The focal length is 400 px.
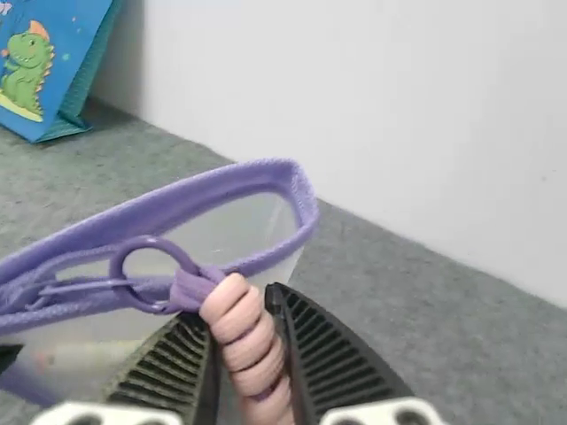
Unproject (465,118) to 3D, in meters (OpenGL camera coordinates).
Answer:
(0.178, 0.098, -0.411)

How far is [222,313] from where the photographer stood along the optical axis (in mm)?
109

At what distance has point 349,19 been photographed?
1.368 feet

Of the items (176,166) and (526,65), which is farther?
(176,166)

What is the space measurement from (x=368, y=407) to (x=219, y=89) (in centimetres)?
49.0

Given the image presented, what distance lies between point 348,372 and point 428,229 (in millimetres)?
430

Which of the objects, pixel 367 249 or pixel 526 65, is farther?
pixel 367 249

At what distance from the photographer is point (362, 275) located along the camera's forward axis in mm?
418

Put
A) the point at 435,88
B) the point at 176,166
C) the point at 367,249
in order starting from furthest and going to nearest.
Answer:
1. the point at 176,166
2. the point at 367,249
3. the point at 435,88

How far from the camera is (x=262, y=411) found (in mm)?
104

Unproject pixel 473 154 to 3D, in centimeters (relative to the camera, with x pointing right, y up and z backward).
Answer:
(19.2, 6.2, -42.5)

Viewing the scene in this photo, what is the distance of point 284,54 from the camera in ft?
1.509

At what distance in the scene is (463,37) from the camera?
380 millimetres

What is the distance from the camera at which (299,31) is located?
44.2 cm

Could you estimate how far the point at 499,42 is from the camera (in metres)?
0.370

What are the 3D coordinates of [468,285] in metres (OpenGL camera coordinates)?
(0.193, -0.079, -0.439)

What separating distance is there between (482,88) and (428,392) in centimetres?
28.6

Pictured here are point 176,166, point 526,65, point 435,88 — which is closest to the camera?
point 526,65

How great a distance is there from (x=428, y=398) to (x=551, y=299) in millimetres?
224

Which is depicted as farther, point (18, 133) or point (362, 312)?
point (18, 133)

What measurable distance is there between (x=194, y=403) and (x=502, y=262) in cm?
47.0

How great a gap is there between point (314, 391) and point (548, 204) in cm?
42.5

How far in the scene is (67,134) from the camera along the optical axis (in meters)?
0.505
